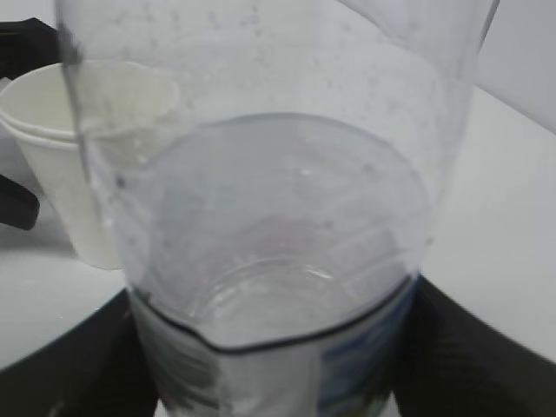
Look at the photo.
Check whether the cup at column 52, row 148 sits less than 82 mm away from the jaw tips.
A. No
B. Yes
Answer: A.
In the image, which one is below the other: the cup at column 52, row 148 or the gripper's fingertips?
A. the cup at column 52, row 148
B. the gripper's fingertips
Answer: B.
